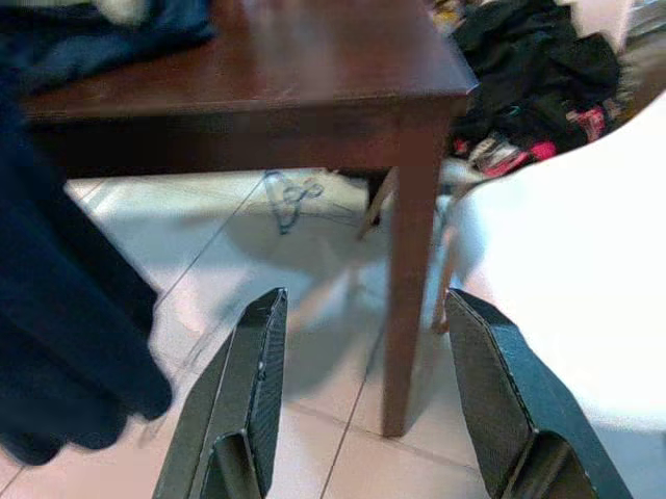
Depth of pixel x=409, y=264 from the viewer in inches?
19.0 inches
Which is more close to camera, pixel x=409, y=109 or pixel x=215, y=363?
pixel x=215, y=363
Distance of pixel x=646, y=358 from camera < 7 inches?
nope
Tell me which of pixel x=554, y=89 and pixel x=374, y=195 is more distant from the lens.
pixel x=374, y=195
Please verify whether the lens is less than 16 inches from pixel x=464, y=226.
nope
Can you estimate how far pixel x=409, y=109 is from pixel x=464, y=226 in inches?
13.5 inches
